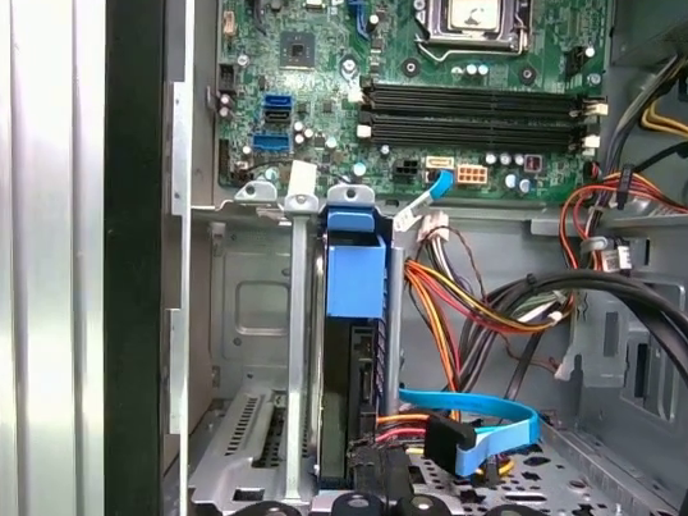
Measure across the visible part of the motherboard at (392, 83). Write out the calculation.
True span ≈ 24.9 cm
Endpoints: (218, 83), (601, 83)
Apparent span = 601 - 218 = 383 px
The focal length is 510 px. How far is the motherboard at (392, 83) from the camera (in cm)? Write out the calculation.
Distance from the camera = focal length * true span / apparent span = 510 * 24.9 / 383 = 33.2 cm
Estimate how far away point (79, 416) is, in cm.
35.1
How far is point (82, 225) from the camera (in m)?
0.342
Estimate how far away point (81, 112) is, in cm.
33.6
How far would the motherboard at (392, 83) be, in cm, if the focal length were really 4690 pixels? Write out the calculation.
Distance from the camera = focal length * true span / apparent span = 4690 * 24.9 / 383 = 304.9 cm
